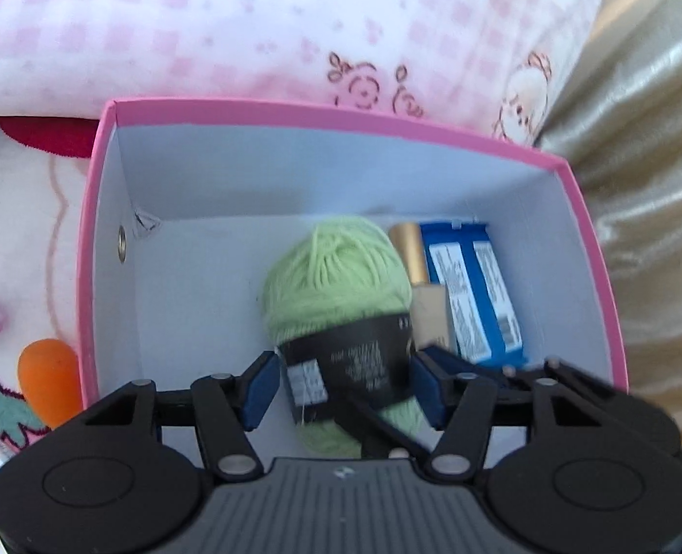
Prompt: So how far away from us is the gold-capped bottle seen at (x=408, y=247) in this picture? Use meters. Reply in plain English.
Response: The estimated depth of the gold-capped bottle seen at (x=408, y=247) from the camera is 0.244 m.

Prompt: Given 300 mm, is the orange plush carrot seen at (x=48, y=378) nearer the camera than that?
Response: Yes.

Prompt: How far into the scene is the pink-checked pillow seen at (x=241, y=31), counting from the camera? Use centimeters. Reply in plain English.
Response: In camera coordinates, the pink-checked pillow seen at (x=241, y=31) has a depth of 16.8 cm.

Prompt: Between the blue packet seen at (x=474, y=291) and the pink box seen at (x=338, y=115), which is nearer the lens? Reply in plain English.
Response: When the pink box seen at (x=338, y=115) and the blue packet seen at (x=474, y=291) are compared by distance to the camera, the closer is the pink box.

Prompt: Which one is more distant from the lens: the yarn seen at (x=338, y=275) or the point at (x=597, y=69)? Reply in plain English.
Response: Given the yarn seen at (x=338, y=275) and the point at (x=597, y=69), the farther one from the lens is the point at (x=597, y=69).

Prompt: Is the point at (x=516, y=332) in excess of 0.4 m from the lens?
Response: No.

